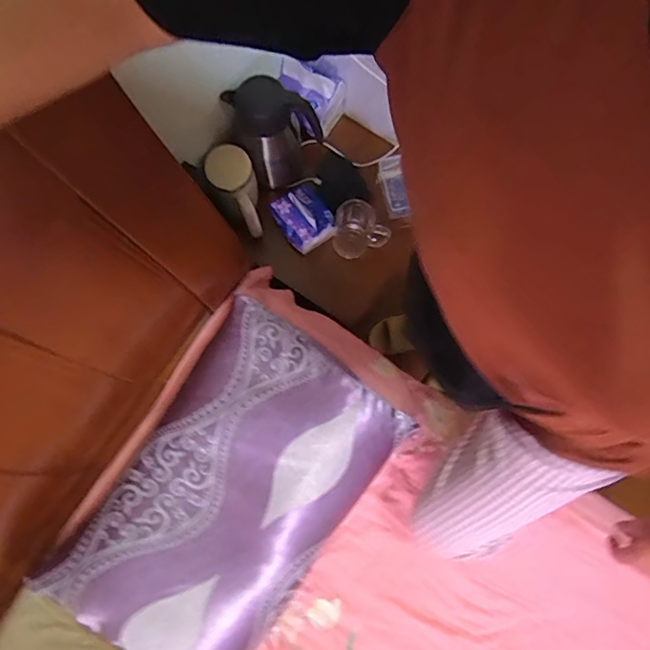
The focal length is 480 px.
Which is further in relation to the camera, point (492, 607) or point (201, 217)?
point (492, 607)

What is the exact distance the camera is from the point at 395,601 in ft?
2.87

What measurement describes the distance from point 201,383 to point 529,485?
1.789ft

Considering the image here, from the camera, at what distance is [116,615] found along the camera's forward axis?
0.77 metres

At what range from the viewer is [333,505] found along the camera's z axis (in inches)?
32.19

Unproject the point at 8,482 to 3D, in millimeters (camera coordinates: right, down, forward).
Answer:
(-450, 224, 683)

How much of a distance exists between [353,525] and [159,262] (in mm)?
586

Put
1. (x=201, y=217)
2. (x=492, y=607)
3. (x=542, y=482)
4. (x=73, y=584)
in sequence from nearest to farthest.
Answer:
1. (x=542, y=482)
2. (x=201, y=217)
3. (x=73, y=584)
4. (x=492, y=607)

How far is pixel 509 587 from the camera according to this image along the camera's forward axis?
2.896ft

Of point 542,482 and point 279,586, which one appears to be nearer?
point 542,482

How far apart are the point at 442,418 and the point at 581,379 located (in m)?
0.65

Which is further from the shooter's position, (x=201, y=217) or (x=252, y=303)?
(x=252, y=303)

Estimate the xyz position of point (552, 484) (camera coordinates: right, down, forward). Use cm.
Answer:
(28.5, 20.0, 60.3)

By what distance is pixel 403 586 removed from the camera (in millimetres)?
878

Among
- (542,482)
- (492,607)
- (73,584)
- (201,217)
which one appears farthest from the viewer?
(492,607)

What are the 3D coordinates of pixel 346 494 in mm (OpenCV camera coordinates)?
(37, 292, 827)

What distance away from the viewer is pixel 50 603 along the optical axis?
0.81 m

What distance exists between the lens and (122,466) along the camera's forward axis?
884 mm

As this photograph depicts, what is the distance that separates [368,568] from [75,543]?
512 millimetres

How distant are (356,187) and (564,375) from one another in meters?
0.84

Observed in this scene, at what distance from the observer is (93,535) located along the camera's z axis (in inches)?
30.99

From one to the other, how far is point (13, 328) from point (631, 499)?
1003 mm

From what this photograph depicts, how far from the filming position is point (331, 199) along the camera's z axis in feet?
3.48
